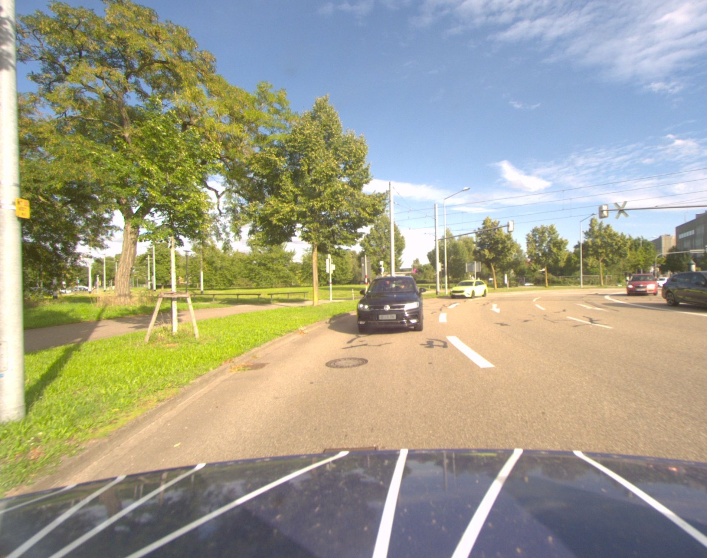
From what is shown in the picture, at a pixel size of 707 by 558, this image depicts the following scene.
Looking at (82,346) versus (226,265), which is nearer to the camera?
(82,346)

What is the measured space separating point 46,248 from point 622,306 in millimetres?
30610

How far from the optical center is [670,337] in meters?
7.04

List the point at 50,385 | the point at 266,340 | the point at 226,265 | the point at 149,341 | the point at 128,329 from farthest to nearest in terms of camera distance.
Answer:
1. the point at 226,265
2. the point at 128,329
3. the point at 149,341
4. the point at 266,340
5. the point at 50,385

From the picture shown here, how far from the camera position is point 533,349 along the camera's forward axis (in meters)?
6.91

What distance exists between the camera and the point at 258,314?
16497 mm

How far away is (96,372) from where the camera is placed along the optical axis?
6.68 m

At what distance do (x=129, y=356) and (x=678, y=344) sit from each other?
11835 millimetres

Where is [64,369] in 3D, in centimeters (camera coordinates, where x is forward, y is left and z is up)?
(704, 513, -164)

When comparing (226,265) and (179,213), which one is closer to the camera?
(179,213)

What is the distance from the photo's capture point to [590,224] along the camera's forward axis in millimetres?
45672

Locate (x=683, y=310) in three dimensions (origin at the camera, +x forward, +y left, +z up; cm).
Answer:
(1157, -1319, -126)

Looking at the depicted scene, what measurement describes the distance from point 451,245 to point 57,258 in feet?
127

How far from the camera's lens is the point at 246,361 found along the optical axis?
7.31m

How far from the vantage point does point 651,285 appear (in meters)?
19.1

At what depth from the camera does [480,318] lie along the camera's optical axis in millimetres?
12683

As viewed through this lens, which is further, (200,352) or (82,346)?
(82,346)

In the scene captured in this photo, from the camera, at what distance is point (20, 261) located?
72.4ft

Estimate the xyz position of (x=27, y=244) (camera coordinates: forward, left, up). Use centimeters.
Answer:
(2093, 1691, 180)

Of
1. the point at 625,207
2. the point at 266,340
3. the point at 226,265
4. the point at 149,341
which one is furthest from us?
the point at 226,265

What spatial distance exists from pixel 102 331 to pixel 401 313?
33.6ft

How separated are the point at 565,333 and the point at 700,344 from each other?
9.12ft

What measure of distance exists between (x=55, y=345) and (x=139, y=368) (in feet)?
17.9
